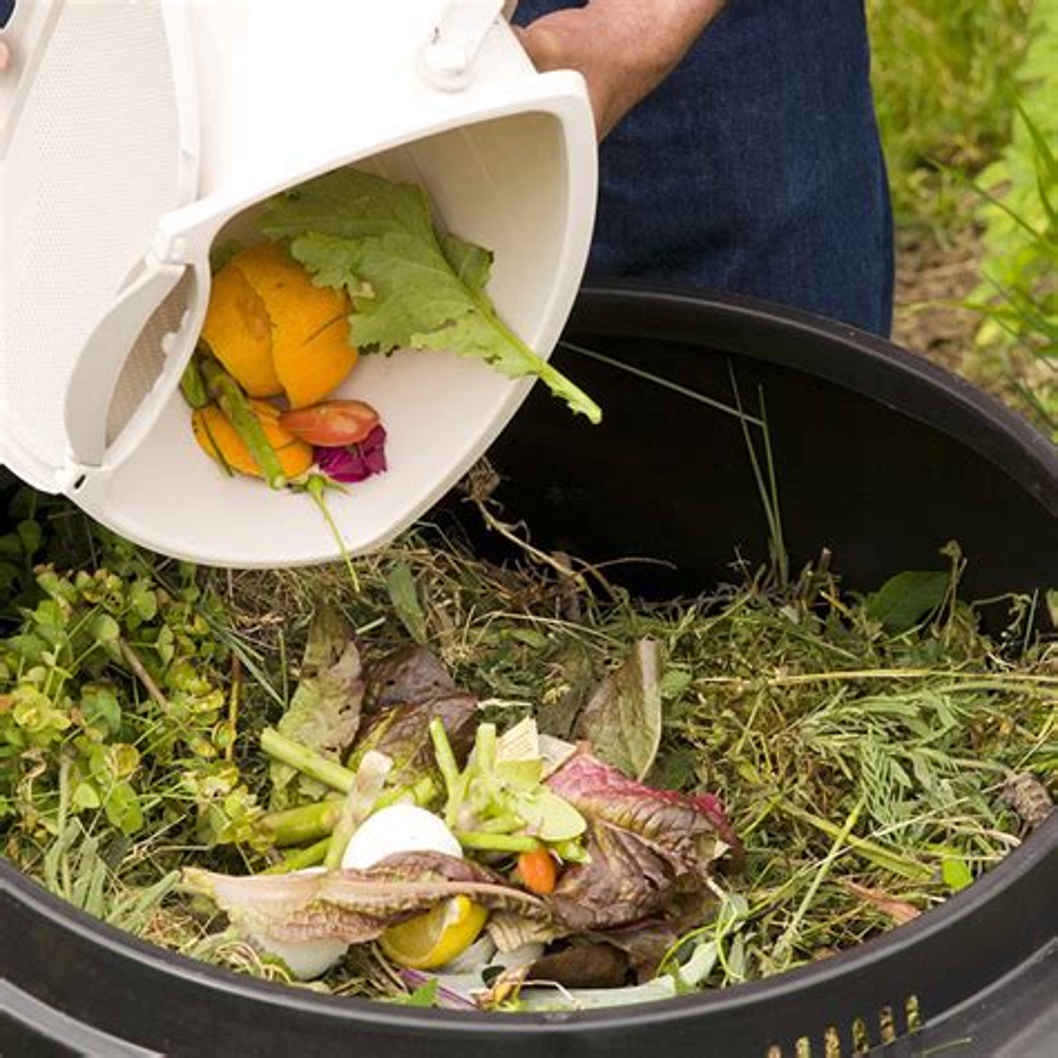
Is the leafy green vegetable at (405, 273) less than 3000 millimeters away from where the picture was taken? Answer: yes
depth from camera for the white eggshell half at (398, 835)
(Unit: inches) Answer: 58 inches
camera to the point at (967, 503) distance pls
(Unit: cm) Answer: 165 centimeters
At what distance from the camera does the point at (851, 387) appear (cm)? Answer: 166 centimeters
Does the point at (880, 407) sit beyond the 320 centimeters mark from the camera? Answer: no
